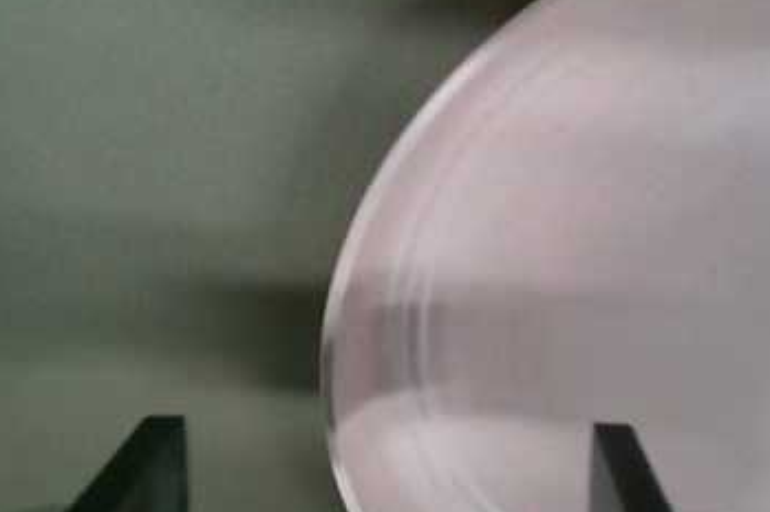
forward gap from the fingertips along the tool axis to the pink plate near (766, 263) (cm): 2.8
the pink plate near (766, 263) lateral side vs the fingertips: right
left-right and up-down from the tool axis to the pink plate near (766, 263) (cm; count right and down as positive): [8.2, -3.7]
